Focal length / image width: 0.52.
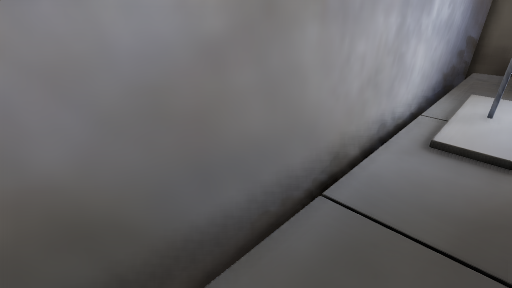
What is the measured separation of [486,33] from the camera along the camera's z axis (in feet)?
3.371

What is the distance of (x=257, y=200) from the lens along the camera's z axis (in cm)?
24.9

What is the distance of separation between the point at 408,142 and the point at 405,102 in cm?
16.6

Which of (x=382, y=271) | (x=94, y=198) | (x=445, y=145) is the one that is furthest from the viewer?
(x=445, y=145)

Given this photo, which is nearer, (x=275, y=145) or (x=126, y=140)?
(x=126, y=140)

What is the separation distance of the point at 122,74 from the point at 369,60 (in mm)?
300

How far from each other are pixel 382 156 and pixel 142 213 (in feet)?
1.002

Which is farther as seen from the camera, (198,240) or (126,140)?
(198,240)

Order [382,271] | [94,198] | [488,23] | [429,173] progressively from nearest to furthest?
[94,198] < [382,271] < [429,173] < [488,23]

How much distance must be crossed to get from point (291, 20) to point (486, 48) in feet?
4.023

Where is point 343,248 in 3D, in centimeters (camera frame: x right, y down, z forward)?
(6.8, 8.1, 21.1)

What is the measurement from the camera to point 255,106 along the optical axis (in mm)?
206

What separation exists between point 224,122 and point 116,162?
0.240 ft

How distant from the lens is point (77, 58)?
0.371 ft

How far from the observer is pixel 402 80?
46.9 cm

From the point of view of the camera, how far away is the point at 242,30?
0.569 ft

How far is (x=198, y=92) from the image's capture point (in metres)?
0.163

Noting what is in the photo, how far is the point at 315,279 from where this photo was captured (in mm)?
185

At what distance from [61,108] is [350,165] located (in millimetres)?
372

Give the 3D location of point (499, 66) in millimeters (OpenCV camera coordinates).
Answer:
(924, -294, 1030)

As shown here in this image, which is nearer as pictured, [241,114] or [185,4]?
[185,4]

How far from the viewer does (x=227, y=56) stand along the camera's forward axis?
0.171 metres

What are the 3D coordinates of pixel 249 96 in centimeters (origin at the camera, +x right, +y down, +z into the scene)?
(-0.5, -3.5, 19.7)
